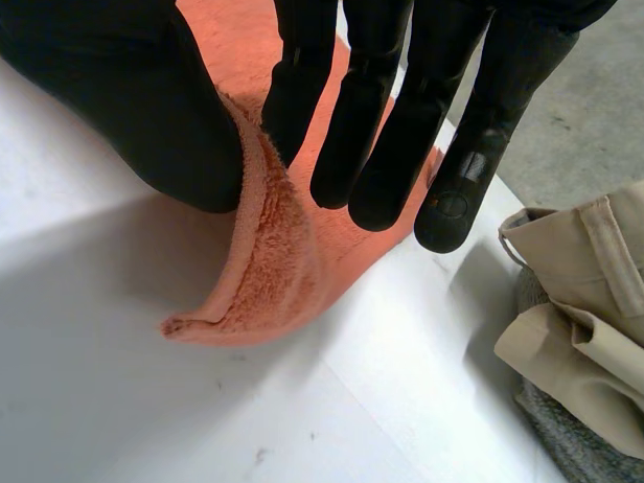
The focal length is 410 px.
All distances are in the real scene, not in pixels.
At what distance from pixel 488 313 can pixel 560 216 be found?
124 millimetres

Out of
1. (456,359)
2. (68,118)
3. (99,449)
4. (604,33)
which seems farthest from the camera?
(604,33)

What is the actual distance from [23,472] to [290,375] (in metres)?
0.09

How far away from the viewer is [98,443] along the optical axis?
0.362ft

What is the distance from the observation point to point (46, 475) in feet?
0.33

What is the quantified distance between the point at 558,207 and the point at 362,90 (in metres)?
0.58

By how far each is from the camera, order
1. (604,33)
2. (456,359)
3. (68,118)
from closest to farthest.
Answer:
(68,118) < (456,359) < (604,33)

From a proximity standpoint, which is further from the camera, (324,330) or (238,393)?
(324,330)

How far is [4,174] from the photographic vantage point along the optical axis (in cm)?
13.5

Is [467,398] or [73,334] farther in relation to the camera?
[467,398]

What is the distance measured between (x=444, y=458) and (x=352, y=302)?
85 millimetres

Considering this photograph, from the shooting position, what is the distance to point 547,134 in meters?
0.59

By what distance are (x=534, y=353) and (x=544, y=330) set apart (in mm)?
14

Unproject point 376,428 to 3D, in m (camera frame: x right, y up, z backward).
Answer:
(0.024, -0.081, -0.178)

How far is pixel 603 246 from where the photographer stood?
0.625 ft

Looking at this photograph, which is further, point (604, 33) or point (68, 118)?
point (604, 33)

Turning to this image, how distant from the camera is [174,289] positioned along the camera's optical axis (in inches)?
5.99

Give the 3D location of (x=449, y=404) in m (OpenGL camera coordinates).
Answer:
(0.067, -0.086, -0.219)

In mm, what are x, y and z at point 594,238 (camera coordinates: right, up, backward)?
(128, 1, -194)

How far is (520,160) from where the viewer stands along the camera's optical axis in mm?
614

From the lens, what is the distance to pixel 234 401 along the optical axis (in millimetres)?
142

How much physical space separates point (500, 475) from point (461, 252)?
6.93 inches

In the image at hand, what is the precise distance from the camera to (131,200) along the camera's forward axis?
0.16 m
